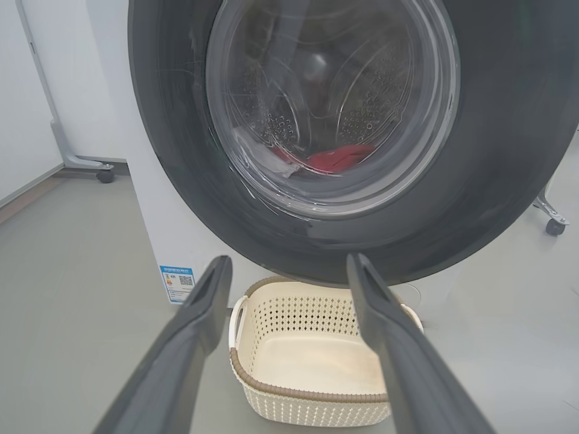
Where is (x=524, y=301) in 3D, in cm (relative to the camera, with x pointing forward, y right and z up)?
(67.0, 54.9, -19.6)

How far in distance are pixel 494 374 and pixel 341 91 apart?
560 millimetres

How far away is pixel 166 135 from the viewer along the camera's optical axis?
15.68 inches

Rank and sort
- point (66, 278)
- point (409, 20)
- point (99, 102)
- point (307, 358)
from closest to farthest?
point (409, 20), point (307, 358), point (66, 278), point (99, 102)

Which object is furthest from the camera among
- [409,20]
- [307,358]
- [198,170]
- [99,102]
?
[99,102]

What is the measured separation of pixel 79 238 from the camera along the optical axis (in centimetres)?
73.8

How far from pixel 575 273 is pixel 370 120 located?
79.7 centimetres

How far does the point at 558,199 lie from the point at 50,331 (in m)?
1.650

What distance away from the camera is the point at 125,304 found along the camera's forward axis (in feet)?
1.917

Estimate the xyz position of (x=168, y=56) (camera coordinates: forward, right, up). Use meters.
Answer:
(0.357, -0.145, 0.194)

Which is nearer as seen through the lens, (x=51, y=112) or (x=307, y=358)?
(x=307, y=358)

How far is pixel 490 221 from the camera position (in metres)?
0.302

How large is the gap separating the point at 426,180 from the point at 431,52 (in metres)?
0.154

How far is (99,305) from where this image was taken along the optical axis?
1.881 feet

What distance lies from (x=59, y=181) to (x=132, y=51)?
0.857 m

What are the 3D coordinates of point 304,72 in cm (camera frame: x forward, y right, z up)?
(40.9, 2.1, 19.7)

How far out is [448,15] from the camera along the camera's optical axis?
1.048ft

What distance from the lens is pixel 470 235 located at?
0.318 metres

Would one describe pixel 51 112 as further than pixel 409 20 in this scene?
Yes

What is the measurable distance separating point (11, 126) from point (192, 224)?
0.708 metres

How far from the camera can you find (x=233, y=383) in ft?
1.553

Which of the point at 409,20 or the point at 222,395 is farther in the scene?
the point at 222,395

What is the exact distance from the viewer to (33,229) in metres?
0.748
